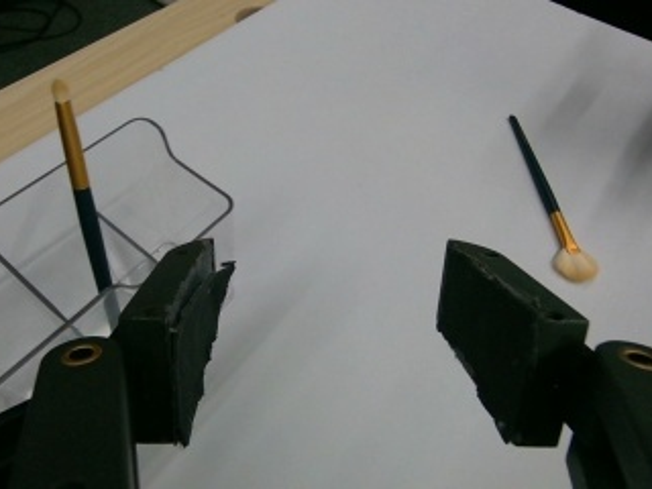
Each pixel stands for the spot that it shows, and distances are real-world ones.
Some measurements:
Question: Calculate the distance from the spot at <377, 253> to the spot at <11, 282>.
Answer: around 0.206 meters

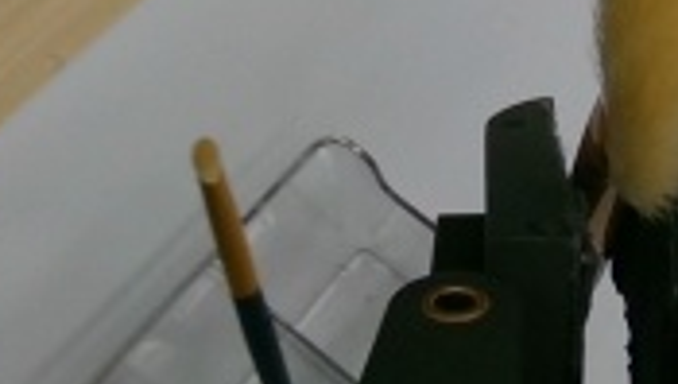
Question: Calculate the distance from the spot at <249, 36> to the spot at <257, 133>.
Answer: around 0.042 meters

